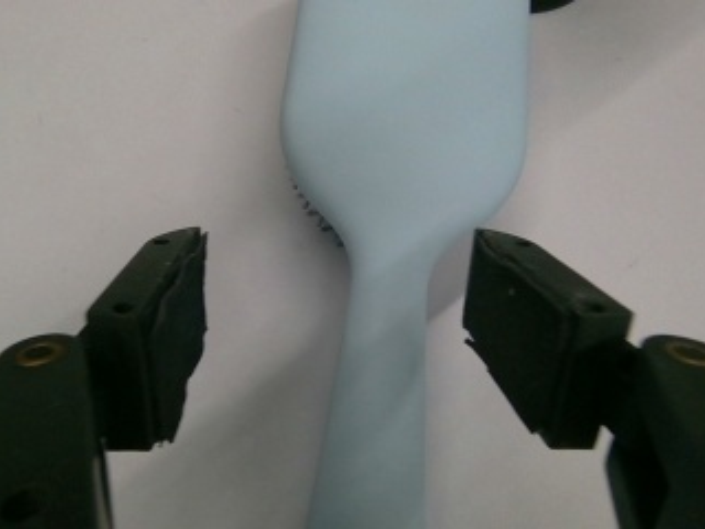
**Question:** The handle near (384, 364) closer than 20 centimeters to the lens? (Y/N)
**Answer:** Y

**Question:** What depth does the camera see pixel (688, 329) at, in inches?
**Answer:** 6.5

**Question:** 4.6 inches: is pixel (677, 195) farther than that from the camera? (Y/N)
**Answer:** Y

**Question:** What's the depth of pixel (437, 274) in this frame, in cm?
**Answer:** 16.0

